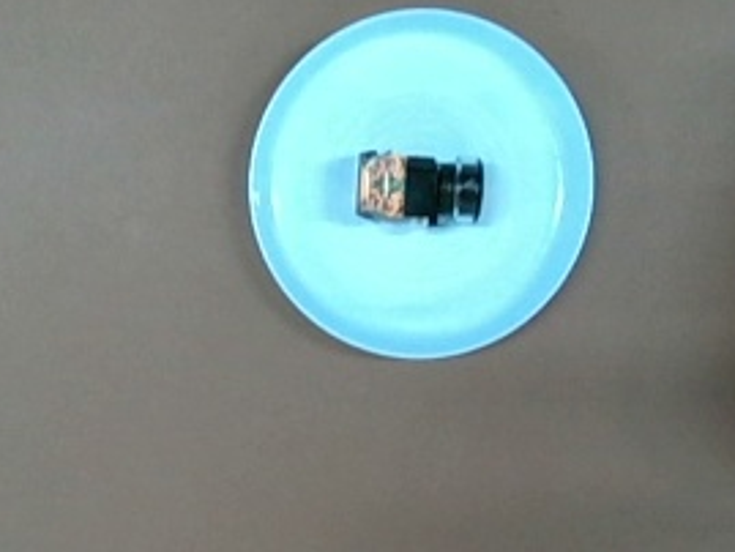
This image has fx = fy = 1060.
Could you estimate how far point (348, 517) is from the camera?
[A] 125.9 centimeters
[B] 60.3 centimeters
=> [B] 60.3 centimeters
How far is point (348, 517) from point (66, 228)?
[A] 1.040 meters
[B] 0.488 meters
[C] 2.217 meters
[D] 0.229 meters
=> [D] 0.229 meters
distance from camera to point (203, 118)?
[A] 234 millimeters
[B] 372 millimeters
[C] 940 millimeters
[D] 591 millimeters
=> [D] 591 millimeters
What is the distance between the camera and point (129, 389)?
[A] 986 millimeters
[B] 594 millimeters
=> [B] 594 millimeters
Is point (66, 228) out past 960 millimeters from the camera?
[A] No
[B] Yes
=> [A] No
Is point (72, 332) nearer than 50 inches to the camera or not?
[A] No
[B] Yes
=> [B] Yes
